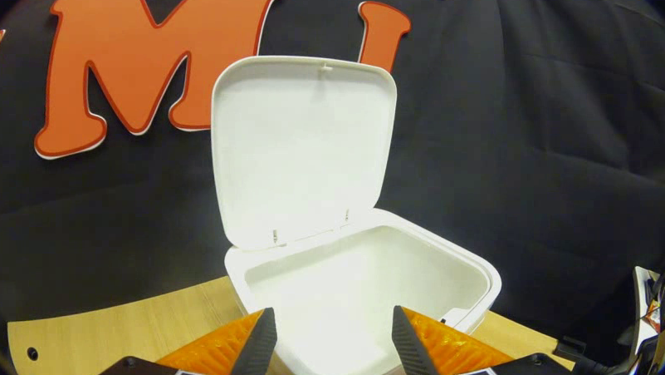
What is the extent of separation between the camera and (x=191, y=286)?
0.926ft

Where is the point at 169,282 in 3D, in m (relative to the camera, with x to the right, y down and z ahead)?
(-0.199, 0.129, 0.261)

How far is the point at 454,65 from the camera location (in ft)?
0.871

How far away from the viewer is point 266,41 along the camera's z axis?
0.197 meters

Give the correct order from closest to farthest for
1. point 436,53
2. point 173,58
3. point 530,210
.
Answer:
point 173,58
point 436,53
point 530,210

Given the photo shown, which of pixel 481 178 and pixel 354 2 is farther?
pixel 481 178

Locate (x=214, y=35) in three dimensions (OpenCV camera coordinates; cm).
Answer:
(-9.8, -14.6, 17.3)

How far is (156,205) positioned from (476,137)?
14.65 inches

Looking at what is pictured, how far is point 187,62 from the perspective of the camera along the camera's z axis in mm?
172

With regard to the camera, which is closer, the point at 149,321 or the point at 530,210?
the point at 149,321

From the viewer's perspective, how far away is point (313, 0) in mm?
186

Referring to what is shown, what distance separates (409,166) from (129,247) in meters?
0.329

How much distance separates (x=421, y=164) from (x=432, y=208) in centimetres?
7.8

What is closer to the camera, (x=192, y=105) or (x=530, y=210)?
(x=192, y=105)

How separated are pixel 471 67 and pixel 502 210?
26.0 cm

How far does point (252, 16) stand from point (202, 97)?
94 millimetres

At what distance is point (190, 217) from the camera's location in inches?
9.63

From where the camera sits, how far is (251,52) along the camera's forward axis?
0.200m

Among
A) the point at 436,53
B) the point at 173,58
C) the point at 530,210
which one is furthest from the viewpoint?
the point at 530,210

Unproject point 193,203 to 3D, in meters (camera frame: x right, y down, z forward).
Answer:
(-0.140, 0.017, 0.240)

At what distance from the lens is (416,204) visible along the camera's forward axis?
32.4 cm

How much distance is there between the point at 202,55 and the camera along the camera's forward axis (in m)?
0.175

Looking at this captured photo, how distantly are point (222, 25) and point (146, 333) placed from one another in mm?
366
